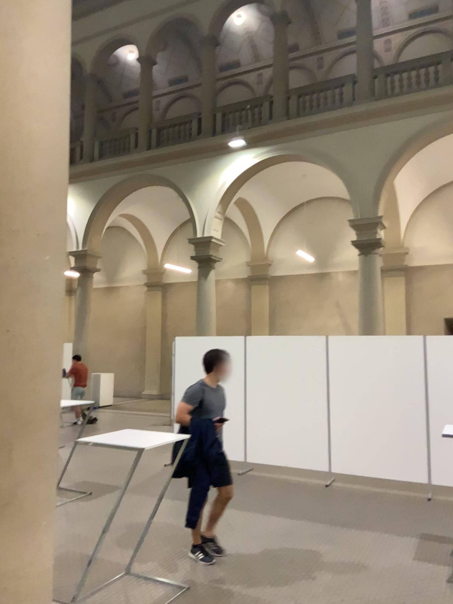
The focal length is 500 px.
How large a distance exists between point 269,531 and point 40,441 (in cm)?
291

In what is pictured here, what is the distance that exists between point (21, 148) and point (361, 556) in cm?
393

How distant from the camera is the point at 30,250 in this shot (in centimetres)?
249

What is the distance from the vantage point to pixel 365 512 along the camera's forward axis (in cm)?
498

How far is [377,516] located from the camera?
4871 mm

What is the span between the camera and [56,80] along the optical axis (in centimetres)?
265

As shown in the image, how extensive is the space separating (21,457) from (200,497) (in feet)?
6.55

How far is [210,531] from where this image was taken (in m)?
4.14

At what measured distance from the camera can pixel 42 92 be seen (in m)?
2.60

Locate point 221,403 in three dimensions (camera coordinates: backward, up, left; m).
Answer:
(-4.24, -0.91, 0.03)

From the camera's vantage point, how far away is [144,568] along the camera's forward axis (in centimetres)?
388

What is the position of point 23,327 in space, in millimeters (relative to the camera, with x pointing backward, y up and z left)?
(-2436, -158, 983)

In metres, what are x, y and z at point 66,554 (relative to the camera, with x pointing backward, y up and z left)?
(-4.12, -2.13, 1.31)

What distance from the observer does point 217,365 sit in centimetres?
422

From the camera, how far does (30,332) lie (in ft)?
8.06
